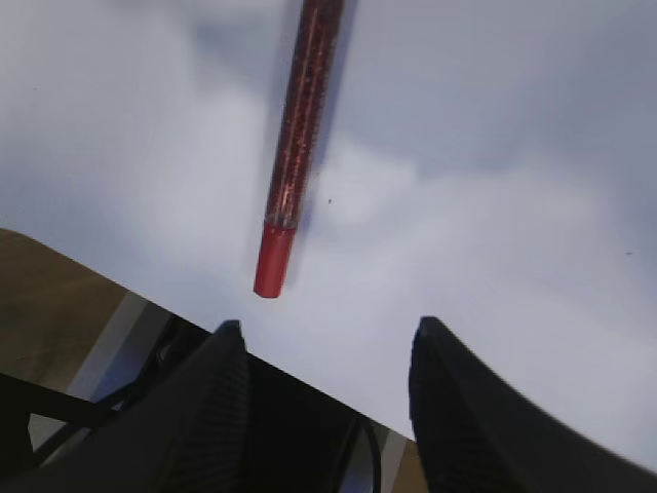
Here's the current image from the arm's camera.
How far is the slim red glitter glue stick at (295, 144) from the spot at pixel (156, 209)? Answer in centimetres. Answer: 7.5 centimetres
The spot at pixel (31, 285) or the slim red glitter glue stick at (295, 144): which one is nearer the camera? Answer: the slim red glitter glue stick at (295, 144)
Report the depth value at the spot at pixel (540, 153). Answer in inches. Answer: 7.4 inches
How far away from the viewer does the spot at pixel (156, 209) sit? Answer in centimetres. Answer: 22.2 centimetres
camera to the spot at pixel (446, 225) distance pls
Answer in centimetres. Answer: 20.2 centimetres
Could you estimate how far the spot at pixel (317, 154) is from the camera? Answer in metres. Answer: 0.202 metres
